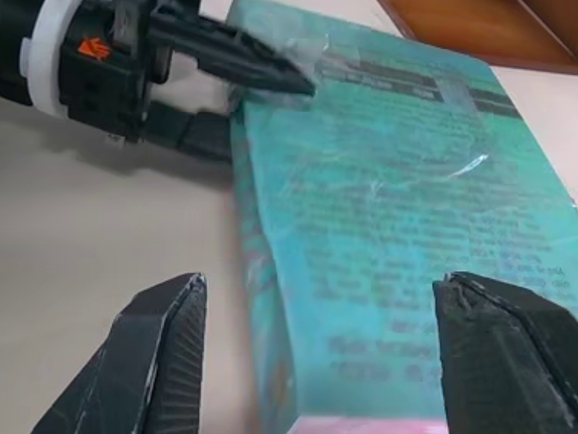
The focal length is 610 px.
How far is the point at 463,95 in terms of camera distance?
1.129 ft

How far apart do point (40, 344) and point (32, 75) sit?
105 millimetres

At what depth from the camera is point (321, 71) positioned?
308mm

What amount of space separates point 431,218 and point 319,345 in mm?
89

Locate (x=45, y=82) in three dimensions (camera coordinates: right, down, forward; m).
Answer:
(-0.097, -0.053, 0.237)

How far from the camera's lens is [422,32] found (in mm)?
473

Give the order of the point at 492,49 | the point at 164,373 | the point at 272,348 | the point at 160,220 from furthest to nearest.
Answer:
the point at 492,49 → the point at 160,220 → the point at 272,348 → the point at 164,373

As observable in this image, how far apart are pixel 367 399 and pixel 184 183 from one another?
5.93 inches

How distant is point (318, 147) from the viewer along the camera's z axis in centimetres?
26.2

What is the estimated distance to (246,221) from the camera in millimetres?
235

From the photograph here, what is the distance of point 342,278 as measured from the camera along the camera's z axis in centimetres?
21.3

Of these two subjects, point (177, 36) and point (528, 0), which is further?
point (528, 0)

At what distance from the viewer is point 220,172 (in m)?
0.30

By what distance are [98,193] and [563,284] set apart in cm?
20.2

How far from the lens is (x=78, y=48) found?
234mm

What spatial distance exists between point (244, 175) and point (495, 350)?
182 mm

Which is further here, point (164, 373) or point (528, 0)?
point (528, 0)

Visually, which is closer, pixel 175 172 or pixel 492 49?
pixel 175 172

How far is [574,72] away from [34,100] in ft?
1.50

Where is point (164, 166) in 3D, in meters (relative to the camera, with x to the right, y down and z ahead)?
(-0.061, -0.025, 0.295)

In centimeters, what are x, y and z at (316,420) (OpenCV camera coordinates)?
(0.8, 5.9, 17.4)

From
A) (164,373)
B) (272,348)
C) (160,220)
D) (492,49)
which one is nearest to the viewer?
(164,373)

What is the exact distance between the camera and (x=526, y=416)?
0.214 ft
